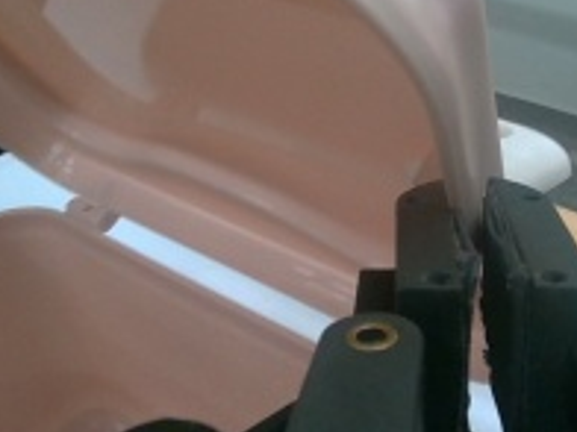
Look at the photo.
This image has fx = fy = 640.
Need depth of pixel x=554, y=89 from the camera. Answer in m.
1.660
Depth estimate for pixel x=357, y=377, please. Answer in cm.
6.4
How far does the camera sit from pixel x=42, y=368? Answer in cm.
32.9
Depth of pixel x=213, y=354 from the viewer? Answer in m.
0.260
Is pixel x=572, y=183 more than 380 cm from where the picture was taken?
No.
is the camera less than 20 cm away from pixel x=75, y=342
No.
